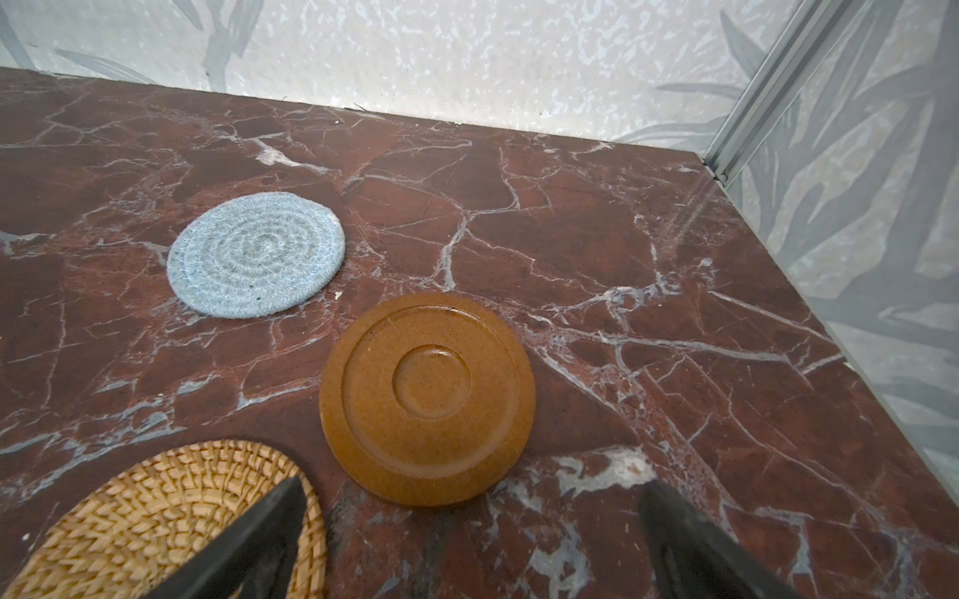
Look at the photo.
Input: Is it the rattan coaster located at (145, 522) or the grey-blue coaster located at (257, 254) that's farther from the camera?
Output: the grey-blue coaster
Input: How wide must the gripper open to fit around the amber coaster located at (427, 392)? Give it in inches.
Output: around 4.2 inches
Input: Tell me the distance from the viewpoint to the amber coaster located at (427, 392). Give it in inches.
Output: around 6.8 inches
